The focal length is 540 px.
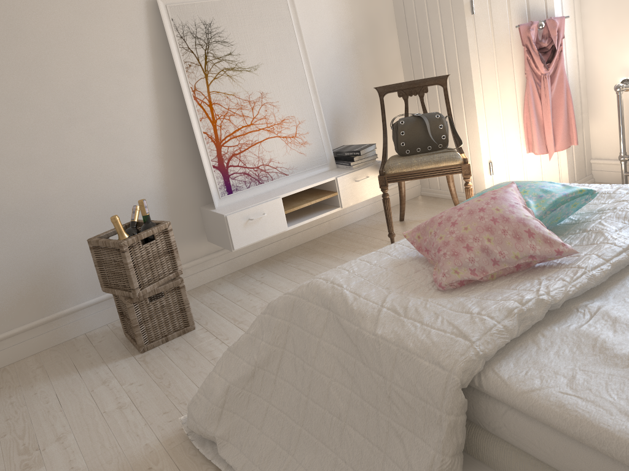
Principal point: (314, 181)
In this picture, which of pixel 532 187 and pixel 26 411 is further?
pixel 26 411

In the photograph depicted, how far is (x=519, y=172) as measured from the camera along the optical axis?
11.6ft

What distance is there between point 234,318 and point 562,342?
179cm

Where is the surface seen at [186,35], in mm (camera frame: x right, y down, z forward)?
(-692, -789, 2931)

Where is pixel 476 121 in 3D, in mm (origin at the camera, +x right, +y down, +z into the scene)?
(1044, -387, 3497)

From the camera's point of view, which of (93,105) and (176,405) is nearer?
(176,405)

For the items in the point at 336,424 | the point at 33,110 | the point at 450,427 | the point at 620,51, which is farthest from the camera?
the point at 620,51

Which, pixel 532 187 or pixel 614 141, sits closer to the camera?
pixel 532 187

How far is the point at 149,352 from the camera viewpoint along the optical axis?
246 cm

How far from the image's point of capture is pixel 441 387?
108cm

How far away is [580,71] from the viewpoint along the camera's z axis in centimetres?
346

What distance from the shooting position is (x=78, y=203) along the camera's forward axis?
2.74 meters

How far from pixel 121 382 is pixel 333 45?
2348 mm

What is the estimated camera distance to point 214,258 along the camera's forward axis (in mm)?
3174

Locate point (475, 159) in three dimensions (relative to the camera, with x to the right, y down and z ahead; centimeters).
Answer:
(107, -14, 359)

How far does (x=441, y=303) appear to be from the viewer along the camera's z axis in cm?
131

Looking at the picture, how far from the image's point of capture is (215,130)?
3.01m

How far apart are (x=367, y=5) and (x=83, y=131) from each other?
2024mm

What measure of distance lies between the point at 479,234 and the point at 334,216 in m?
2.23

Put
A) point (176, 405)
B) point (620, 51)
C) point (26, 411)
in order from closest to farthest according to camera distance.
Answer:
point (176, 405) → point (26, 411) → point (620, 51)

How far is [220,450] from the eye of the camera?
165cm

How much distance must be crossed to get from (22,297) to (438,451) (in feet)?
7.47

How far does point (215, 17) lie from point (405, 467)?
253 centimetres
